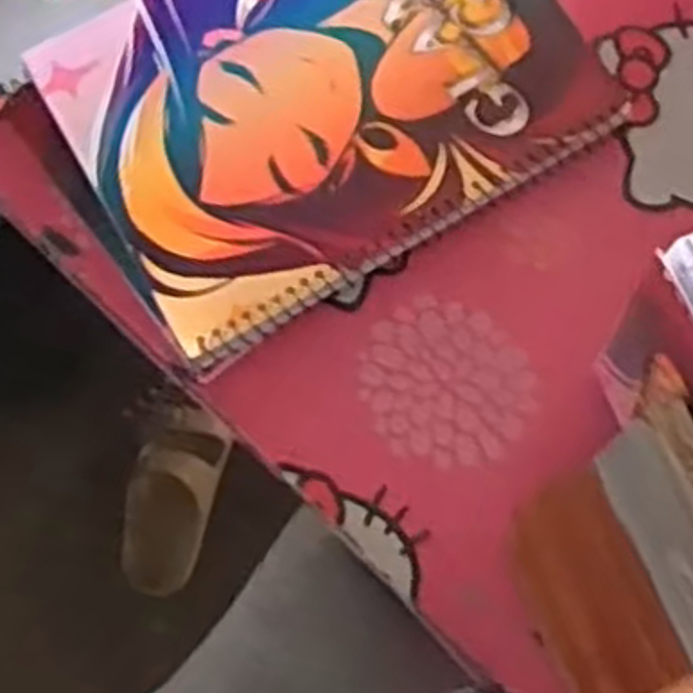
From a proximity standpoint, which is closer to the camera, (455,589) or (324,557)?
(455,589)

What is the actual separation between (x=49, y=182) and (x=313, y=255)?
0.381ft

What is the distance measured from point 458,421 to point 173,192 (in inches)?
5.58

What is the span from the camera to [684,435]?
312 millimetres

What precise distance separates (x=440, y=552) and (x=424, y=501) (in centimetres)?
1.9

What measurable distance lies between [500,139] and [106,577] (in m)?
1.011

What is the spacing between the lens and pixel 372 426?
1.435ft

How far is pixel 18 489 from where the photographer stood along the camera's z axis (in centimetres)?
128.6

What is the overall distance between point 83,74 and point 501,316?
193 millimetres

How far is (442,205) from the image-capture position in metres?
0.439

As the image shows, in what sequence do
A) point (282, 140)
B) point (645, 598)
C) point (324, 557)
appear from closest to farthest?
point (645, 598), point (282, 140), point (324, 557)

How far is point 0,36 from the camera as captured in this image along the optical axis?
1.603ft

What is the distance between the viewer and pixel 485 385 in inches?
17.27

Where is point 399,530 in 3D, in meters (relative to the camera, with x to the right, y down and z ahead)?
(0.020, 0.068, 0.429)

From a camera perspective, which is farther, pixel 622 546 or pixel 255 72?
pixel 255 72

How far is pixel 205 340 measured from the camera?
1.422 feet

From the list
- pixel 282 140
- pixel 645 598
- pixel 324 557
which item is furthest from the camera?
pixel 324 557

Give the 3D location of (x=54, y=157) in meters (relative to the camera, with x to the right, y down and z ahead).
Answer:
(-0.118, -0.077, 0.472)

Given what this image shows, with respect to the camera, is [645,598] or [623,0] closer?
[645,598]

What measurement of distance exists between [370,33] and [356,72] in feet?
0.060

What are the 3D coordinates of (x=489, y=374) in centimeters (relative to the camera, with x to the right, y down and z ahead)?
(5.5, 1.1, 44.0)

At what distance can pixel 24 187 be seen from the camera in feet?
1.558

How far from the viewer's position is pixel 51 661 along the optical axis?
1367 millimetres
